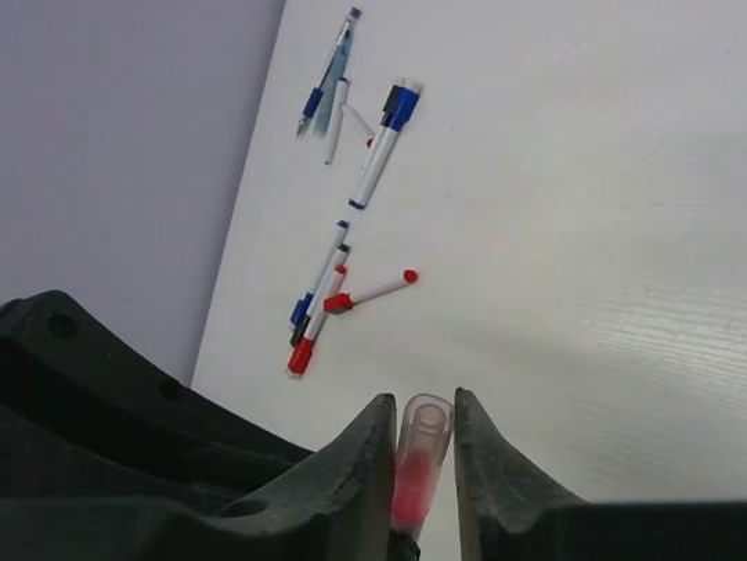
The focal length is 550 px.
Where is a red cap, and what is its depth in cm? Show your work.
Pixel: (302, 352)
Edge pixels: (294, 373), (307, 340)
Size in the image = √((307 − 294)² + (373 − 340)²) = 35 px
Actual size ≈ 3.2 cm
Distance = focal length × actual size / size in the image = 550 × 3.2 / 35 = 50.3 cm
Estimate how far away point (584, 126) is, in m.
0.31
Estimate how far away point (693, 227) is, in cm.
25.2
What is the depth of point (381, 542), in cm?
10.8
